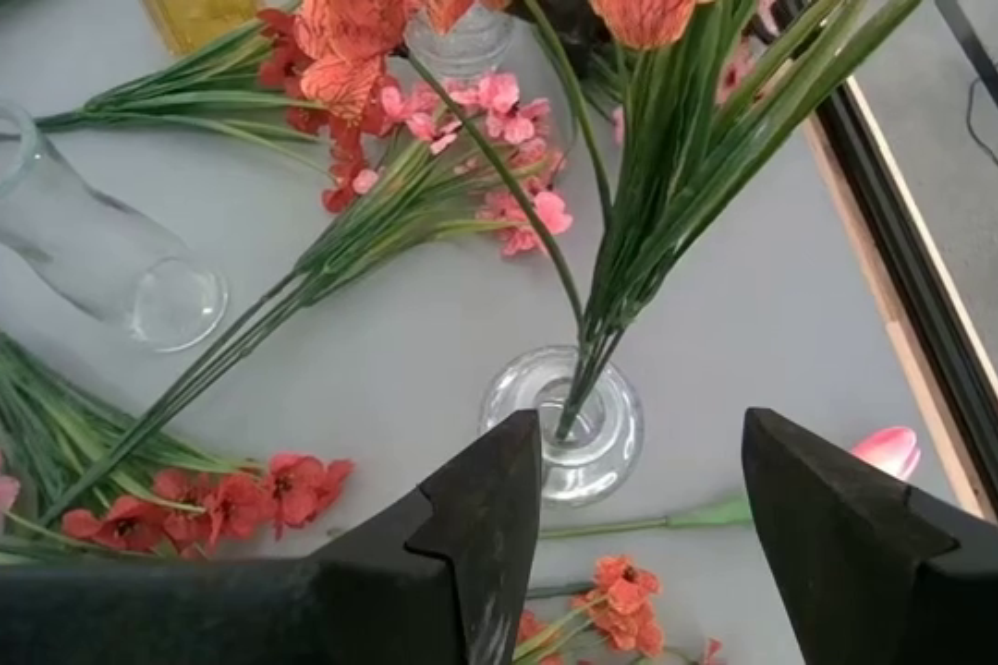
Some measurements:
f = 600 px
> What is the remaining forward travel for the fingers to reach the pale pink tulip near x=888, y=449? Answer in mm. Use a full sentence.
The approach-axis offset between the TCP and the pale pink tulip near x=888, y=449 is 192 millimetres.
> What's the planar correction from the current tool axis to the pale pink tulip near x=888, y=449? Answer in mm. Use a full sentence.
The alignment correction needed for the pale pink tulip near x=888, y=449 in the gripper's frame is 157 millimetres right and 120 millimetres down.
